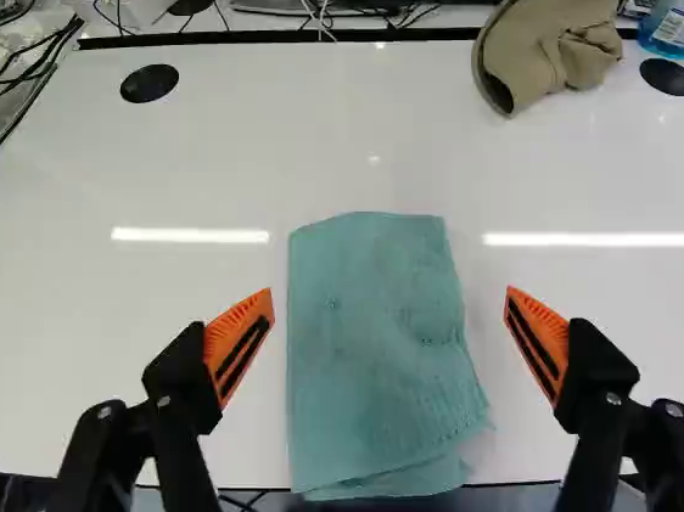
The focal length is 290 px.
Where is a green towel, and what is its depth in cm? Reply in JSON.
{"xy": [386, 397], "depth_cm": 23.4}
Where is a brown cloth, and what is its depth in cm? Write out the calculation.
Position in the image: (550, 38)
Opposite edges: (472, 68), (614, 16)
Apparent size = √((614 - 472)² + (68 - 16)²) = 151 px
Physical size ≈ 24.3 cm
Distance = focal length × physical size / apparent size = 290 × 24.3 / 151 = 46.7 cm
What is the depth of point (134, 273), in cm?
31.7
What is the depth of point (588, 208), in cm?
34.0
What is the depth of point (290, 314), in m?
0.280
